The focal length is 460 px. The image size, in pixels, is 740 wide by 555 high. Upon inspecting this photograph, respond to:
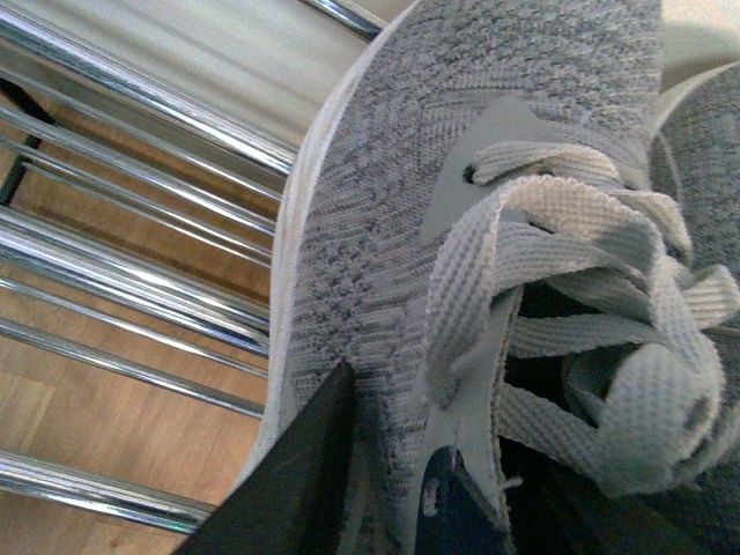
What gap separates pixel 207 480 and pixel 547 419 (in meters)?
0.70

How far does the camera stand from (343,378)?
8.9 cm

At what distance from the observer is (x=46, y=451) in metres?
0.61

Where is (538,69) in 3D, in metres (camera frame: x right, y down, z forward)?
(0.034, -0.043, 0.093)

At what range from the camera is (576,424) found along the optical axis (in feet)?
0.21

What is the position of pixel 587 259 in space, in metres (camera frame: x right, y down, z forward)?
(0.032, -0.004, 0.066)

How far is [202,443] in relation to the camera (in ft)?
2.17

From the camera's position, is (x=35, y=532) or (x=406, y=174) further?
(x=35, y=532)

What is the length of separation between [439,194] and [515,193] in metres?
0.03

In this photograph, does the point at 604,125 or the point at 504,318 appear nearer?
the point at 504,318

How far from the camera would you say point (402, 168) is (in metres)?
0.10

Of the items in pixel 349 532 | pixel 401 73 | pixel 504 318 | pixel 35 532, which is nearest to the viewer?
pixel 504 318

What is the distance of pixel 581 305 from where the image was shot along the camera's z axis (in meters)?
0.07

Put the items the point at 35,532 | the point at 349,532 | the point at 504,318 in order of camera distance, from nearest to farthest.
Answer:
the point at 504,318 < the point at 349,532 < the point at 35,532

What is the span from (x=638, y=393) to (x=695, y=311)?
2.2 centimetres

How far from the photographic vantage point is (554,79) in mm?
91

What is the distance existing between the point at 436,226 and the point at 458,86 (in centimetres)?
3.3

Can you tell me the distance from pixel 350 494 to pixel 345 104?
89mm

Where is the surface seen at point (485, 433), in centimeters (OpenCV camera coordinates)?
(1.5, 2.0, 6.1)

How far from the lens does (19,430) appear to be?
0.60m

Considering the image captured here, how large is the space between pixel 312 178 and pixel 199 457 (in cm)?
64.9

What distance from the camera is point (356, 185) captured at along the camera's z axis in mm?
106

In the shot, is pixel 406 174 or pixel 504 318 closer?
pixel 504 318
